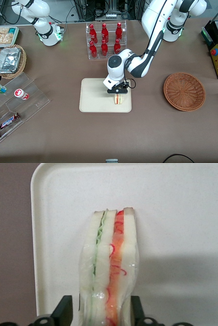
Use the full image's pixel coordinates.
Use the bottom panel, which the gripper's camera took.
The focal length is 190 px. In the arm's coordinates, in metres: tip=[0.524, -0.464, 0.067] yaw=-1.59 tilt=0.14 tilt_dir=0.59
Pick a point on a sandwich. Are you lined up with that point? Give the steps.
Sandwich: pixel (107, 271)
Where the gripper would land: (102, 304)
Error right in the image ≈ 0.006 m
Error up in the image ≈ 0.030 m
Image right, in the arm's axes = (cos(yaw), sin(yaw)) = (cos(-1.59), sin(-1.59)) = (-0.019, -1.000)
Image up, in the arm's axes = (-sin(yaw), cos(yaw)) = (1.000, -0.019)
Move = error right * image right + error up * image up = 0.006 * (-0.019, -1.000) + 0.030 * (1.000, -0.019) = (0.030, -0.007) m
New position = tip + move = (0.524, -0.464) + (0.030, -0.007) = (0.554, -0.471) m
Length of the move = sqrt(0.030^2 + (-0.007)^2) = 0.031 m
Lined up (within 0.02 m)? 0.031 >= 0.02, so no
